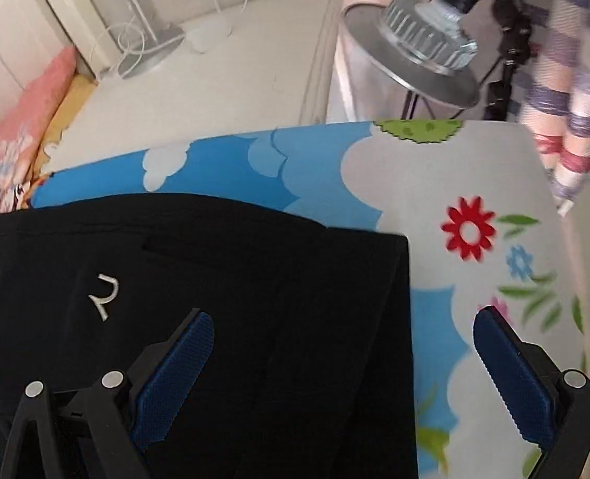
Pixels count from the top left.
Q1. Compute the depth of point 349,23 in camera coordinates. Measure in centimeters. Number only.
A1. 25.4

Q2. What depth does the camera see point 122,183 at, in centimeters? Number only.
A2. 26.1

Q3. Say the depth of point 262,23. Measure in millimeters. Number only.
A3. 406

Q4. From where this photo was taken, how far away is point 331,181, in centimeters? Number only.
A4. 19.8

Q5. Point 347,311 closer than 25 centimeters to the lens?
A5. Yes.

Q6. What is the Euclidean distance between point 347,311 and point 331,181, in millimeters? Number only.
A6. 89

